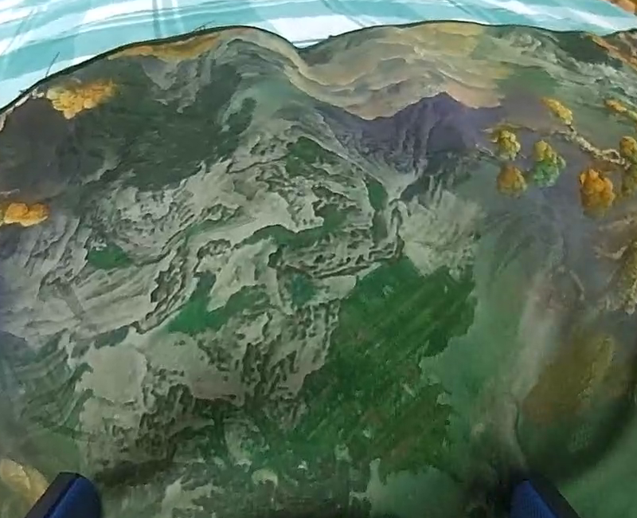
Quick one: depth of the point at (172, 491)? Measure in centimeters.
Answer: 9.9
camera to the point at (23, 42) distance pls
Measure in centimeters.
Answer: 43.1
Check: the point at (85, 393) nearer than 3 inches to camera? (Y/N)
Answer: N
